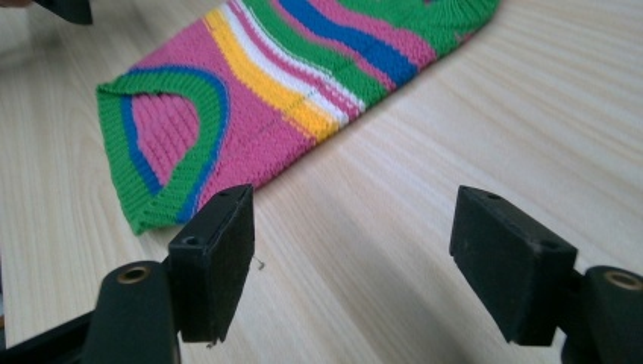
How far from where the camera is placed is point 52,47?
1.026 feet

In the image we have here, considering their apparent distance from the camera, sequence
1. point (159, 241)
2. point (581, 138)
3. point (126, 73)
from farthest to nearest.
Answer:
point (126, 73) > point (159, 241) > point (581, 138)

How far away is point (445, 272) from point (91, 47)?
338 mm

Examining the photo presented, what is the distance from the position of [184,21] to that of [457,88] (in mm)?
223

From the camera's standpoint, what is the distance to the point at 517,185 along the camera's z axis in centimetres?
13.1

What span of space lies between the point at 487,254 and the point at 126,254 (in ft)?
0.555

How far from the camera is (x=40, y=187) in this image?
0.217 metres

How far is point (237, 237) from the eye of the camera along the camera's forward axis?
0.271ft

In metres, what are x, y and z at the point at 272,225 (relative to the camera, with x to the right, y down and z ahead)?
(-0.023, 0.020, 0.154)

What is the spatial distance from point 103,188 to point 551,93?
24.5 cm

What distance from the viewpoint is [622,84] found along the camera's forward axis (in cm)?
13.9

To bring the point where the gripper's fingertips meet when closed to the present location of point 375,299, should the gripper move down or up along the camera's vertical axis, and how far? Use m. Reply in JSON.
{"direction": "down", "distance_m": 0.039}

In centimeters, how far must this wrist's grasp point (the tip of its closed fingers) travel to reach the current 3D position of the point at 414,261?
4.0

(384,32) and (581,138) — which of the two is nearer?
(581,138)

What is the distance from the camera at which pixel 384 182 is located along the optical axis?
148mm

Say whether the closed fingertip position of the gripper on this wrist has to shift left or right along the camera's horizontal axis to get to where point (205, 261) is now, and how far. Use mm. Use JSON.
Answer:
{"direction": "left", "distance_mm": 32}

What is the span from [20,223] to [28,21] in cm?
28.3

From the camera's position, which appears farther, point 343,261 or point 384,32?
point 384,32

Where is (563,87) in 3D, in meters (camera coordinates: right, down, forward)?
(0.108, -0.042, 0.146)

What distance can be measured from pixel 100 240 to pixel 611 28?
0.915 feet

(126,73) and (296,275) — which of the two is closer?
(296,275)

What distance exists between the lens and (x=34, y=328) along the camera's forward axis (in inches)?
6.48

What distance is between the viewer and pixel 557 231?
0.120 metres

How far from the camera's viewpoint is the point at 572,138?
13.4 cm

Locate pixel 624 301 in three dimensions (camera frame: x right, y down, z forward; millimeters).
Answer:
(51, 20, 55)

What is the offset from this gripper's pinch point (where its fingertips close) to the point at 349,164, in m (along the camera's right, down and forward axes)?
(0.005, -0.015, 0.046)

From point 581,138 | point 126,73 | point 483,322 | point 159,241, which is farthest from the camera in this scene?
point 126,73
